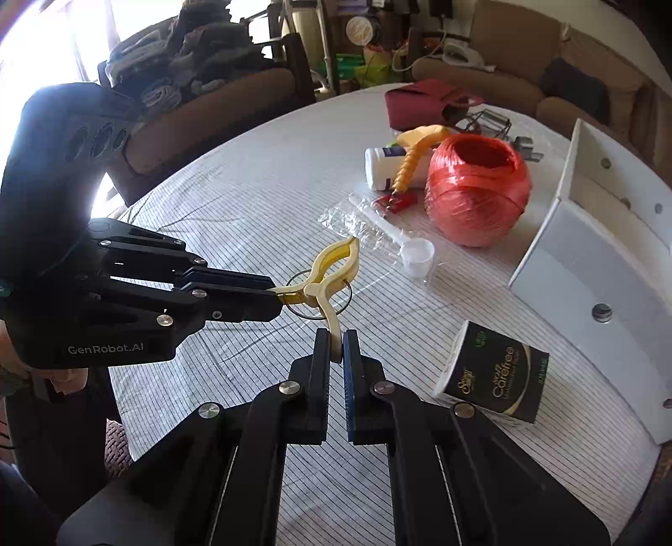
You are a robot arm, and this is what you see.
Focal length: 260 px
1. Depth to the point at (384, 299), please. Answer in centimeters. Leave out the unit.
20.2
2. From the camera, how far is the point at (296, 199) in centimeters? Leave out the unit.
28.9
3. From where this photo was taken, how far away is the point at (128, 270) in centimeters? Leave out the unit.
11.6
